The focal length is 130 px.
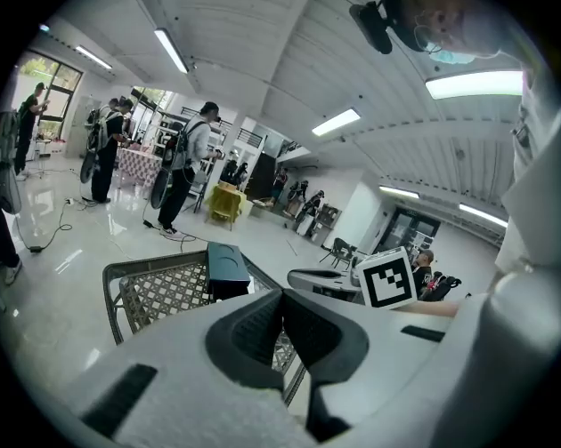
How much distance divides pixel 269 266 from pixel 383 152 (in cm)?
339.0

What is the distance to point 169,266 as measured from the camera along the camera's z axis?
41.9cm

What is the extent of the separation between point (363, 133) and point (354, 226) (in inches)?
108.27

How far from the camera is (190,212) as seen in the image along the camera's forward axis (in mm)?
2299

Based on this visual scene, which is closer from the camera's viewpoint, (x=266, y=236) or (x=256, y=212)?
(x=266, y=236)

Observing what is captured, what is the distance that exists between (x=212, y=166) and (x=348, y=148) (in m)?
3.703

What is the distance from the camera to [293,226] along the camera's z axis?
4601 mm

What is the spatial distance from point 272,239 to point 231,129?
3.182 metres

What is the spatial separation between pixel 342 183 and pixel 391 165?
160.5cm

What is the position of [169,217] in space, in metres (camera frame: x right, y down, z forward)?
(-1.439, -0.088, 1.466)

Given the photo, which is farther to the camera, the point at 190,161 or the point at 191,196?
the point at 191,196

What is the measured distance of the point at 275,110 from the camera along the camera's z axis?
2.866 m

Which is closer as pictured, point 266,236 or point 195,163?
point 195,163

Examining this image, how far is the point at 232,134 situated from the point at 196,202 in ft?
6.861

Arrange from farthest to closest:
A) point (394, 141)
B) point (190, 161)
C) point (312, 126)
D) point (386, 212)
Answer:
point (386, 212) → point (312, 126) → point (394, 141) → point (190, 161)

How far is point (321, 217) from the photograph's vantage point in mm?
4412

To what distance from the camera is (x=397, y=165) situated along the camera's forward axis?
2.507 meters

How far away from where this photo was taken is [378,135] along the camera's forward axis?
1867 millimetres

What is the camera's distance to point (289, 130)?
3.544 m

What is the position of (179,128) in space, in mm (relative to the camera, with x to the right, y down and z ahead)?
(-2513, -2386, 2466)

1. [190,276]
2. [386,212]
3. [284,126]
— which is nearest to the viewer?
[190,276]

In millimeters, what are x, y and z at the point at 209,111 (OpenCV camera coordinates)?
(-818, -1304, 1183)

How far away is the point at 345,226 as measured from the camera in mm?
3933
